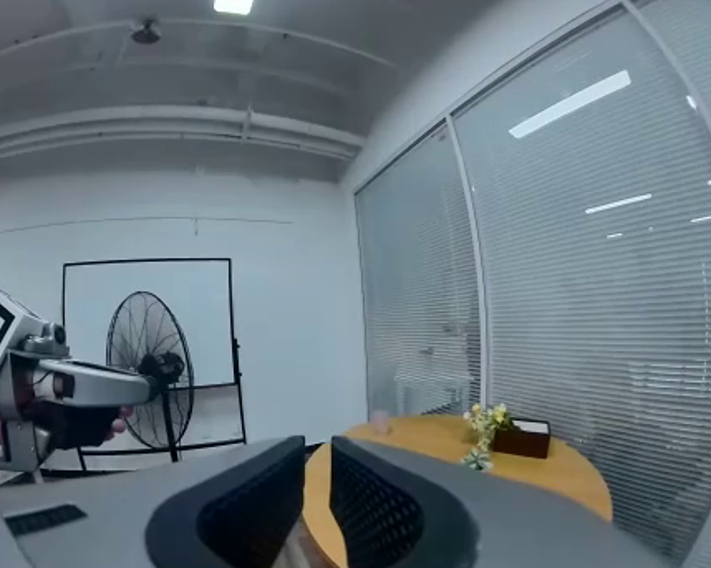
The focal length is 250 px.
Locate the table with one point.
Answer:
[546, 474]

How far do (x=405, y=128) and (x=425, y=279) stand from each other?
1.11 metres

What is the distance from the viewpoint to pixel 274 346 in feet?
6.56

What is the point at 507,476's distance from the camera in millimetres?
621

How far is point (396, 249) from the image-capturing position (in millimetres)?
1854

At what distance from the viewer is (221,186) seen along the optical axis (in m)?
2.01

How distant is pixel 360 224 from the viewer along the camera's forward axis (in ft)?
7.48

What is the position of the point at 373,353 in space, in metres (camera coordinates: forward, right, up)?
(2.075, 0.163, -0.587)

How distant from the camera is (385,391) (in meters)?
1.91

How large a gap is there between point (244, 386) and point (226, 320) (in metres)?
0.63

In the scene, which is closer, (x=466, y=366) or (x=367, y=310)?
(x=466, y=366)

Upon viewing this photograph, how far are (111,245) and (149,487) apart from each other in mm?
2408

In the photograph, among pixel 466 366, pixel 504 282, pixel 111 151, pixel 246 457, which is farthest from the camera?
pixel 111 151

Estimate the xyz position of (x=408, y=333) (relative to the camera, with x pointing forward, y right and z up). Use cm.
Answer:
(172.2, 37.4, -34.1)

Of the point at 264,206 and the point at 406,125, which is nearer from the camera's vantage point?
the point at 406,125

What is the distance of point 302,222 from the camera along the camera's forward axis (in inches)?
91.37

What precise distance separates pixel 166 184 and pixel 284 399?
2174mm

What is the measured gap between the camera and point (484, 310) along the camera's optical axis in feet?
4.03
